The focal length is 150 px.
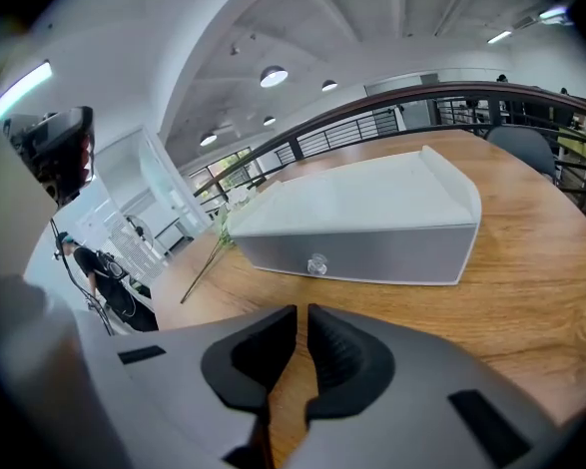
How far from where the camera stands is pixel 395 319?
3.97 inches

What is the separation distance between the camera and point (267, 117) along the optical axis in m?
5.292

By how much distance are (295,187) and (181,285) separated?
1.147ft

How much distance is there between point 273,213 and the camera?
0.190 m

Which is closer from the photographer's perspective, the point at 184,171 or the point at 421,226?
the point at 421,226

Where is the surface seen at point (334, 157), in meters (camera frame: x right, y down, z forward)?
(0.201, -0.376, 0.663)

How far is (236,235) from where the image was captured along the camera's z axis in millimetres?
190

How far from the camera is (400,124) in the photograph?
4.193m

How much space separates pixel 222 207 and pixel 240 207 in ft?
0.140

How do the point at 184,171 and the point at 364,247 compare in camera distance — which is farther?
the point at 184,171

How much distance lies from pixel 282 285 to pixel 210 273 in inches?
7.55

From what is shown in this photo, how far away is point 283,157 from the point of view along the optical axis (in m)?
7.292

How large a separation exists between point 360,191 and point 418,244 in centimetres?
7.4

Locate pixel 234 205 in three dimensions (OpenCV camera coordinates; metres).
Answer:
(-0.137, -0.068, 0.335)

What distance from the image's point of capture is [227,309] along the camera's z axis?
19.3 cm

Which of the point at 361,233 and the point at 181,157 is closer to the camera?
the point at 361,233

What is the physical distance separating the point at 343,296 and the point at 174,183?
2.818m

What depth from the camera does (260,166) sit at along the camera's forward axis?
683.9 cm

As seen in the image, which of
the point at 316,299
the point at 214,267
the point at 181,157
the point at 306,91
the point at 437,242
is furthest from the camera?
the point at 306,91

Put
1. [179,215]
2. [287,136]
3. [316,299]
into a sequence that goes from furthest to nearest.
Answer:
1. [179,215]
2. [287,136]
3. [316,299]

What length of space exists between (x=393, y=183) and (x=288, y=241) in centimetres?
11.8

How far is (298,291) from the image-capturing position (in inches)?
6.70

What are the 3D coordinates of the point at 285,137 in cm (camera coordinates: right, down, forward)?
(-6.6, -71.8, 99.5)
